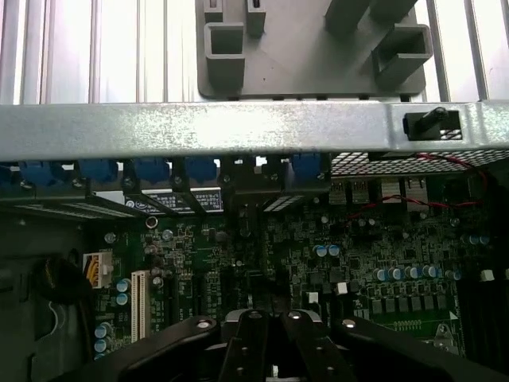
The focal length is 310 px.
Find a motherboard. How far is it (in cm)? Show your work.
Location: (386, 266)
Opposite edges: (111, 278), (462, 276)
Apparent span = √((462 - 111)² + (278 - 276)²) = 351 px
Real span ≈ 26.5 cm
Depth = focal length · real span / apparent span = 310 · 26.5 / 351 = 23.4 cm
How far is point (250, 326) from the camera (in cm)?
10.3
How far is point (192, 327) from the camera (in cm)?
9.9
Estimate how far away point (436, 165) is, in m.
0.195
